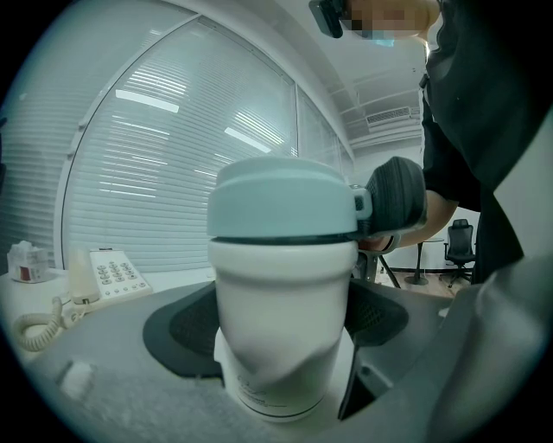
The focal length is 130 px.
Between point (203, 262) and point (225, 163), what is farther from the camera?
point (225, 163)

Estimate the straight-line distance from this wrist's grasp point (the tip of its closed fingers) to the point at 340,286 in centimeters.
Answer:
6.6

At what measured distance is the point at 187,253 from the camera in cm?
41.0

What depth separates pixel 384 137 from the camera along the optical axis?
6.462 ft

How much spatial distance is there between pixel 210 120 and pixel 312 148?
920mm

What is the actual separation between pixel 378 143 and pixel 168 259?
11.671 ft

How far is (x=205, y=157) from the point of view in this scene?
458mm

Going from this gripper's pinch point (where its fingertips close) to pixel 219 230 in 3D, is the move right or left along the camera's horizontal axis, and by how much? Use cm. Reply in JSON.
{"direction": "left", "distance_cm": 3.3}

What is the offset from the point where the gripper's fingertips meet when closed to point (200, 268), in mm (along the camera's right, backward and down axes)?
(-307, -328, 129)

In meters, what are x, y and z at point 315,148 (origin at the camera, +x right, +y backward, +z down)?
(0.365, -1.155, -0.711)

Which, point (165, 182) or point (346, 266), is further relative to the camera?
point (165, 182)

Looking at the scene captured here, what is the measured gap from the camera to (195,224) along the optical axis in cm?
43.7

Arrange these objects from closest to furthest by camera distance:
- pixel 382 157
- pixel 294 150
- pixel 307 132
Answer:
pixel 294 150 < pixel 307 132 < pixel 382 157

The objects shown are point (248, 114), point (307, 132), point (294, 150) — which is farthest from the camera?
point (307, 132)

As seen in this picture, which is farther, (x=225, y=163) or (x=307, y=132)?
(x=307, y=132)

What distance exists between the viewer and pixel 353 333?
62 millimetres

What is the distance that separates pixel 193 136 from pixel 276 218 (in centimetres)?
60.7

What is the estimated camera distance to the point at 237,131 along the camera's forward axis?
1.826ft

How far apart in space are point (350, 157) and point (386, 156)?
3.098 ft

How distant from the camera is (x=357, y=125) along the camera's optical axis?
2.260 metres

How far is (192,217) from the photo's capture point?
42.9cm

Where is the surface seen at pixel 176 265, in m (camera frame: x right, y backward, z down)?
(-0.359, -0.379, 0.156)

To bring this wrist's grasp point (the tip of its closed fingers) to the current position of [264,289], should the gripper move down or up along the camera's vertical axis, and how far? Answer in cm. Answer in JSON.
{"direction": "up", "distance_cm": 2.9}

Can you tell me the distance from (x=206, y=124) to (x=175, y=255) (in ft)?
1.792

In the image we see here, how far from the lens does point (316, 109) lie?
129.5 centimetres

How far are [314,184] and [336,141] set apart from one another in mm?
2288

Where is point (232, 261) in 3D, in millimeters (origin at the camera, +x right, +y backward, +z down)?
(-17, -46, 15)
